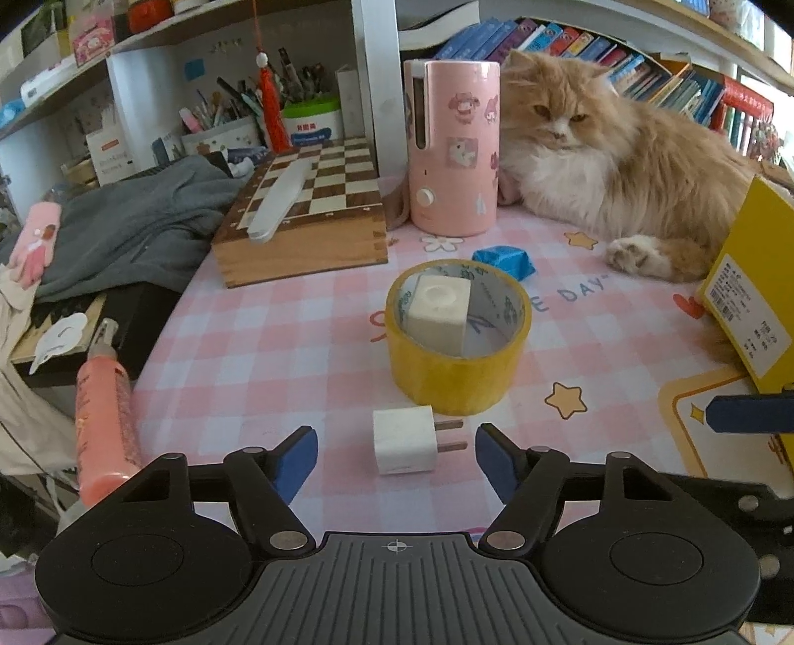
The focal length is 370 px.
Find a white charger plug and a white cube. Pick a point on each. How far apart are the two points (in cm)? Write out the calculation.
White charger plug: pixel (405, 439), depth ≈ 16.3 cm
White cube: pixel (439, 308), depth ≈ 18.2 cm
Gap in the image plane ≈ 6.3 cm
Depth gap = 18.2 - 16.3 = 1.9 cm
Straight-line distance = sqrt(gap in the image plane^2 + depth gap^2) = sqrt(6.3^2 + 1.9^2) = 6.6 cm
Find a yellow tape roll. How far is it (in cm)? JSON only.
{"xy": [457, 367], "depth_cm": 17.5}
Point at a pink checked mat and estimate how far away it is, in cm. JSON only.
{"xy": [278, 348], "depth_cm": 24.4}
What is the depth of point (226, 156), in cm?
50.9
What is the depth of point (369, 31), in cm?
31.6
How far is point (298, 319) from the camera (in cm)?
26.3
